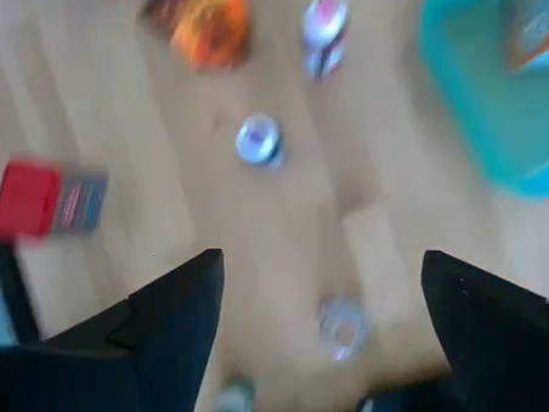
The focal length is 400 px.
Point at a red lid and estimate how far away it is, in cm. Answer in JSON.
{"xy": [26, 207], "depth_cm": 31.6}
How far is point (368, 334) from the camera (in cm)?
38.2
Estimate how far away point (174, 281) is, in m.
0.082
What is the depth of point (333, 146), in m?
0.381
